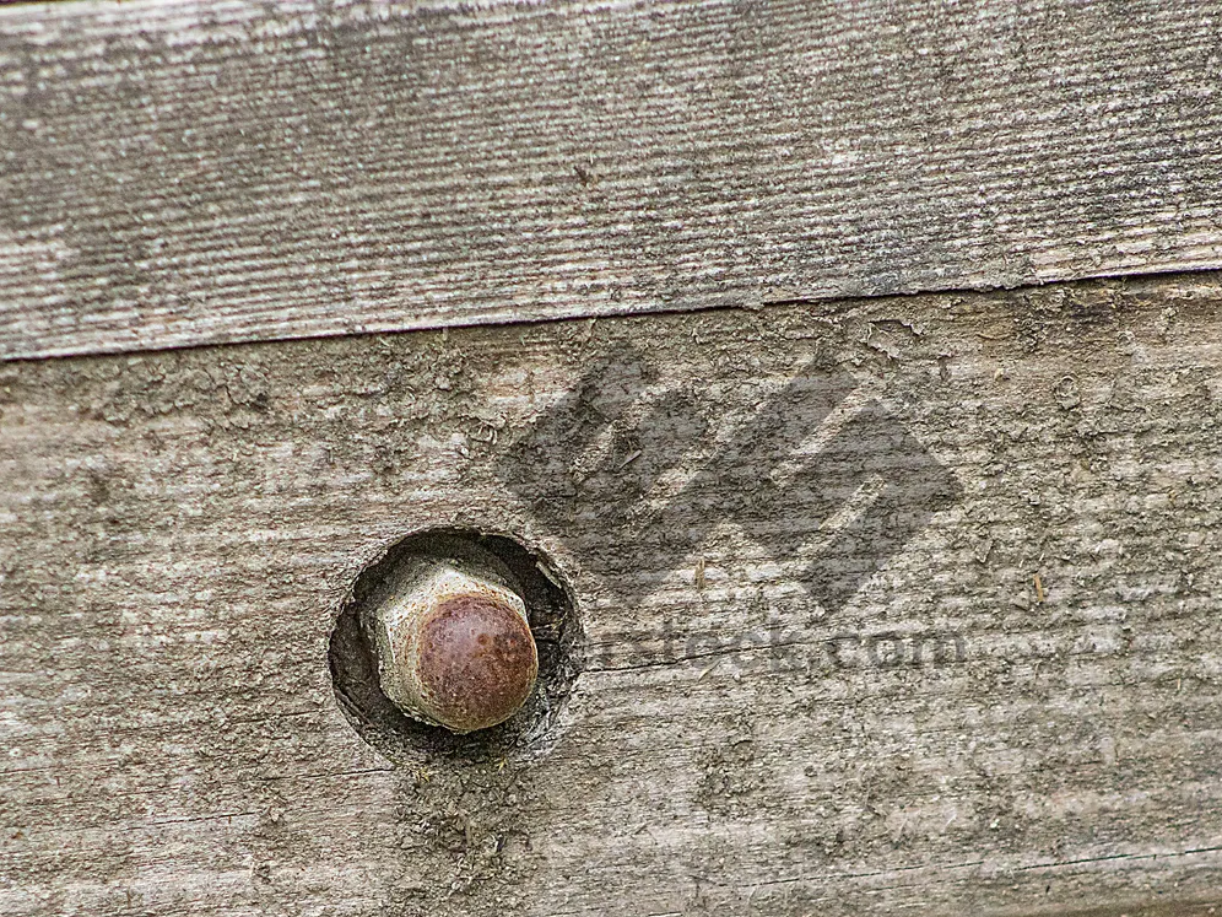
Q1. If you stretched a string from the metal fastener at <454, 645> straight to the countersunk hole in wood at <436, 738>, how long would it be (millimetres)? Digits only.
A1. 24

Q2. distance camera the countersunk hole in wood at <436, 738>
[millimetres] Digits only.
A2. 161

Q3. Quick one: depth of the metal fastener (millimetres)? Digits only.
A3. 142

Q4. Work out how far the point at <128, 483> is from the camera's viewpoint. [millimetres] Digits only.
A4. 149

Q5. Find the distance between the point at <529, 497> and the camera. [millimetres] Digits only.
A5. 153

